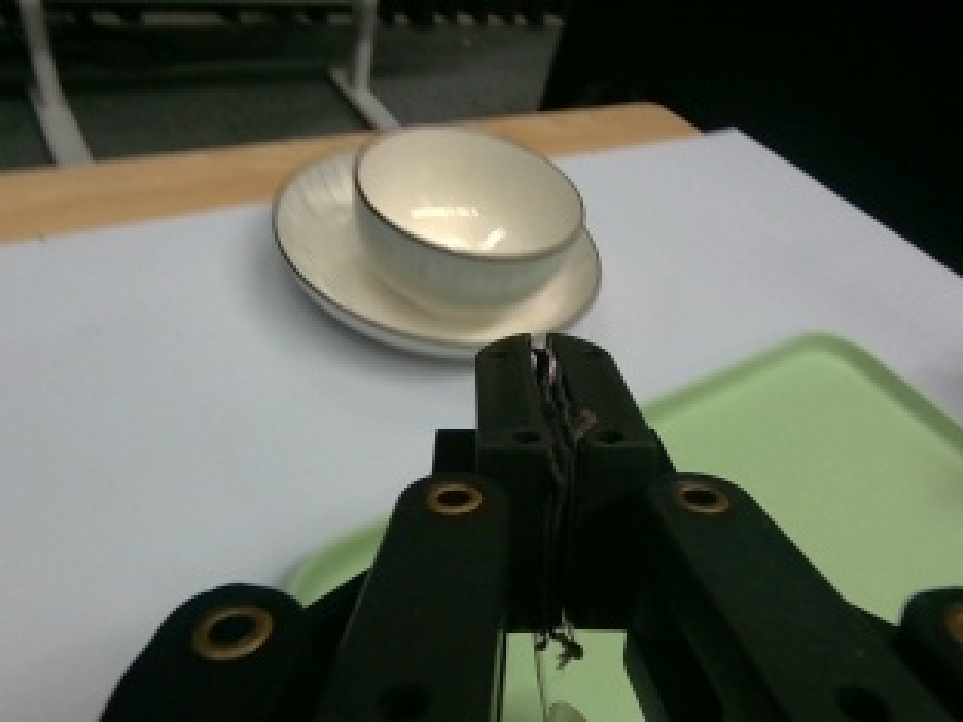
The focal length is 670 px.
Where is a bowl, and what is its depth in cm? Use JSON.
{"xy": [467, 205], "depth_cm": 36.9}
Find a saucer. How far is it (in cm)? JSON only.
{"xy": [319, 239], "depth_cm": 37.2}
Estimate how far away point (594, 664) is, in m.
0.247
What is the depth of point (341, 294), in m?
0.348
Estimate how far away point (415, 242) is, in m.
0.292
